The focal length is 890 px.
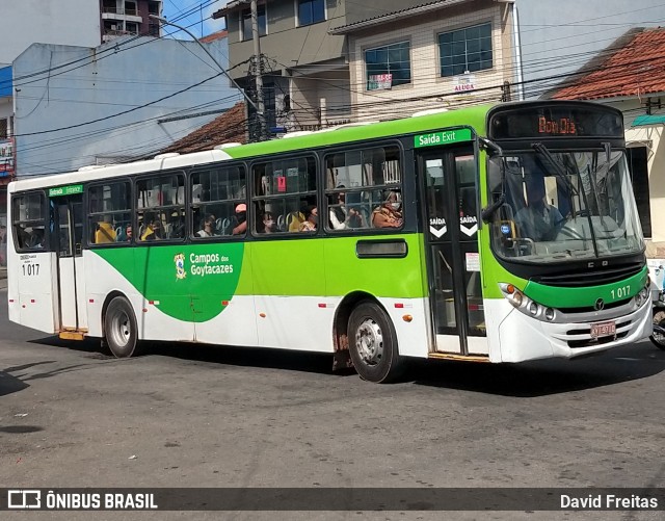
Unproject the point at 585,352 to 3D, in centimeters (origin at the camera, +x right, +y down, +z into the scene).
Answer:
(264, 95, 928)

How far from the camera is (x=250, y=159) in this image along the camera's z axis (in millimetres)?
12195

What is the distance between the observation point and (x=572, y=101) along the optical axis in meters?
9.88

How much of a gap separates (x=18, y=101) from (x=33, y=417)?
38.8 metres

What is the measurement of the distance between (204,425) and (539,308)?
3.58 metres

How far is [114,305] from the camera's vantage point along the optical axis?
15.0 meters

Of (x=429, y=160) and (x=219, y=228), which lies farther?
(x=219, y=228)

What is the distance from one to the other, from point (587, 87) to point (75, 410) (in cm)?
1797

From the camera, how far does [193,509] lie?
5.95 metres

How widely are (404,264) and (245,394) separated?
2.40m

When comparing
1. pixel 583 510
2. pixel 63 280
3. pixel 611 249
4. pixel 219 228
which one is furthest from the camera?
pixel 63 280

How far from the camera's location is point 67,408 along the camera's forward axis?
9789 millimetres

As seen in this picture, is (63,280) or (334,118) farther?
(334,118)

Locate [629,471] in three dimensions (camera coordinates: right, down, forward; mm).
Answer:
(2150, 1529, 6457)

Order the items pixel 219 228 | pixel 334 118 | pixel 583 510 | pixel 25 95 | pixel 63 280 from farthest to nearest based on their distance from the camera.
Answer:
pixel 25 95, pixel 334 118, pixel 63 280, pixel 219 228, pixel 583 510

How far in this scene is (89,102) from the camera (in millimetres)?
46750

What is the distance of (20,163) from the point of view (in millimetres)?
44750

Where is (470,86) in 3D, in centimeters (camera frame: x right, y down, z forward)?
(441, -556, 2853)

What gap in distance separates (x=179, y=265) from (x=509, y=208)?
602cm

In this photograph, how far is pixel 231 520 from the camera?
5.69m

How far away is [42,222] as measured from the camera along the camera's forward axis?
16.3 meters

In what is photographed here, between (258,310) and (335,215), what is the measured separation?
79.0 inches

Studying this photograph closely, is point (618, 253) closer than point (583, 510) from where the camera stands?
No
